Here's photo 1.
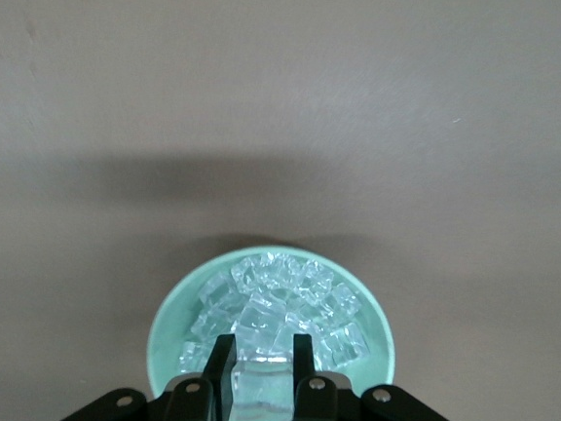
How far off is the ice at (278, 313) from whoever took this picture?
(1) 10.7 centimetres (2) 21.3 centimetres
2
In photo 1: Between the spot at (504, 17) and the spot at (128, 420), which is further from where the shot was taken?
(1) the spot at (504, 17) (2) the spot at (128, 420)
1
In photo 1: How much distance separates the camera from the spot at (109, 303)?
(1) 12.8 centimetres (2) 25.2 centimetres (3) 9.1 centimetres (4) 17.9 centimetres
2
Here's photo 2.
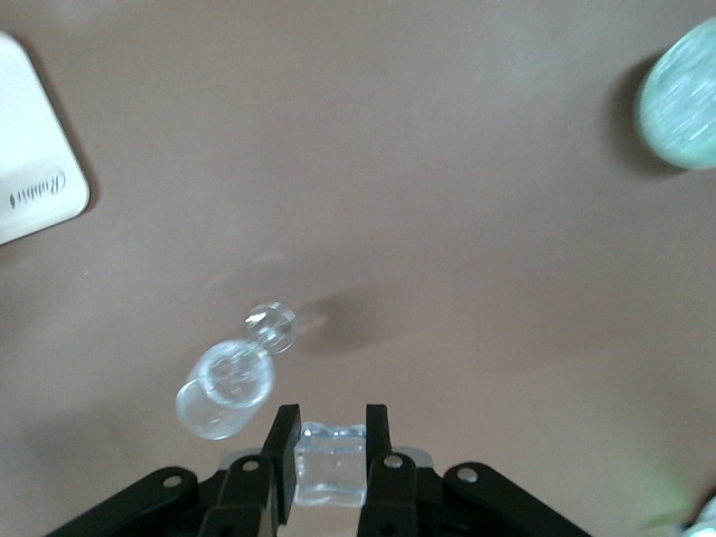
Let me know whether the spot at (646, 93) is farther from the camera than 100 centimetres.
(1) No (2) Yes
1
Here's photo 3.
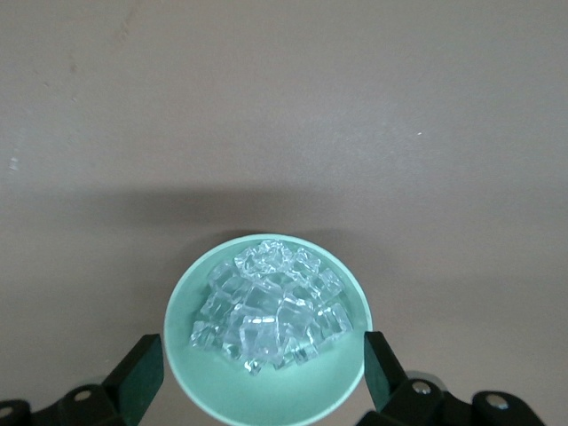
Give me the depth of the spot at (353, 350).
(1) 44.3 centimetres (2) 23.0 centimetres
2
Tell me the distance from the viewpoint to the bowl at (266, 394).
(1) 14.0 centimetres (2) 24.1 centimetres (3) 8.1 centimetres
2
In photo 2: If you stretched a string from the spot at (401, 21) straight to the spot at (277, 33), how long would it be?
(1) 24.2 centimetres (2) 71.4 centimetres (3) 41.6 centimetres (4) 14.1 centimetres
4
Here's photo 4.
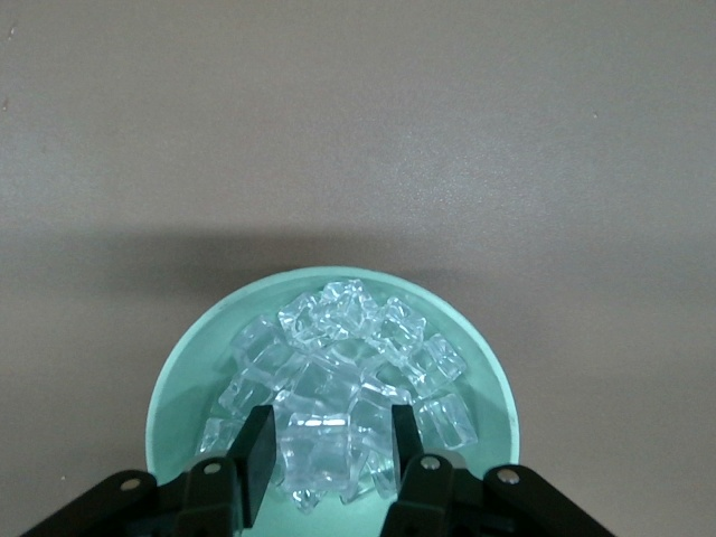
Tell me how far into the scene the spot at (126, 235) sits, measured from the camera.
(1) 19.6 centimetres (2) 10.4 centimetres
1
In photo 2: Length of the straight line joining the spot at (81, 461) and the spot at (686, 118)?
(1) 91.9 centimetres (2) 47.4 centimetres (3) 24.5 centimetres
1
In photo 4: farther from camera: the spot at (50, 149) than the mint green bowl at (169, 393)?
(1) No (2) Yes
2
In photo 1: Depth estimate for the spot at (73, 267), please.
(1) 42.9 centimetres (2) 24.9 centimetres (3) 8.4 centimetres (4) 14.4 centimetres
2
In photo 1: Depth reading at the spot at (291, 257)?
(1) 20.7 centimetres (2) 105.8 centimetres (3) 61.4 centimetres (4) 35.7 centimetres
1
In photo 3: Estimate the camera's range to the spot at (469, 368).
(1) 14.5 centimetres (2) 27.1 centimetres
2
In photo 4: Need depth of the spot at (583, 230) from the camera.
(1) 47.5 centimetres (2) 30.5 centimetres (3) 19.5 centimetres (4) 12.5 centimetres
3
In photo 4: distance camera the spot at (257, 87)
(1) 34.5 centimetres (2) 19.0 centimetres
2
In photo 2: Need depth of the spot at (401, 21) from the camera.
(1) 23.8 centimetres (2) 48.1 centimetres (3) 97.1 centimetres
2
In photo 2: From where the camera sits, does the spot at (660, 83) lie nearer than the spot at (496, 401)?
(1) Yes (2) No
1
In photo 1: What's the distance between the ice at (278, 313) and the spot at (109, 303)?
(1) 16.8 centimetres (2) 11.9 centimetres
2
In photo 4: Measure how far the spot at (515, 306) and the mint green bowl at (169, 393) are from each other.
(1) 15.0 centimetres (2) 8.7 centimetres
1
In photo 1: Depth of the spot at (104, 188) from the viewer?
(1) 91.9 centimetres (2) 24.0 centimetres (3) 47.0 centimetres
2
